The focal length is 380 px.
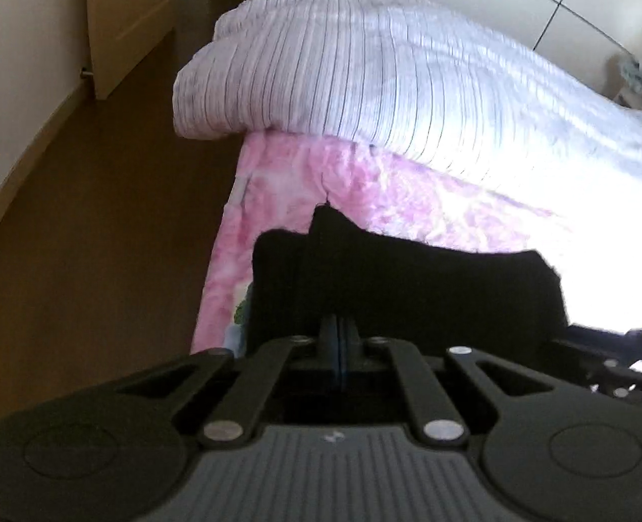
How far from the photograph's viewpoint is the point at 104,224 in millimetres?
971

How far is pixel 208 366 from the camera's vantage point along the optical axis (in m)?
0.087

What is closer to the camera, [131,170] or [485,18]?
[131,170]

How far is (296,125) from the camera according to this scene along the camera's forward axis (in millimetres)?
479

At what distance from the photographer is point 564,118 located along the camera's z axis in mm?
557

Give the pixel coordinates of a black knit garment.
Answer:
(406, 289)

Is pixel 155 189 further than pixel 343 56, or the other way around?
pixel 155 189

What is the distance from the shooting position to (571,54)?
5.144 feet

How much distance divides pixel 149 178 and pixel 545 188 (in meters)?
1.084

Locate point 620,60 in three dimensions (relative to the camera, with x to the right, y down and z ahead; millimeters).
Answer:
(1820, -1174, 1489)

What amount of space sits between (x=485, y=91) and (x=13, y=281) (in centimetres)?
120.7

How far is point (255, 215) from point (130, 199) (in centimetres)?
82.9

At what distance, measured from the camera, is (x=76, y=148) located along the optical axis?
108.1 cm

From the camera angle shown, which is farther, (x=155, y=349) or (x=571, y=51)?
(x=571, y=51)

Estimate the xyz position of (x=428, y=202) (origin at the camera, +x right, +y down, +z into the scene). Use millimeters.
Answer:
(143, -77, 482)

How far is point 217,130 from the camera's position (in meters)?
0.502

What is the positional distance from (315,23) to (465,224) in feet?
1.192

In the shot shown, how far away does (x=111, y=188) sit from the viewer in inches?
40.89

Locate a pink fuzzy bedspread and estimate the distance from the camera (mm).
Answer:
(290,192), 422 mm
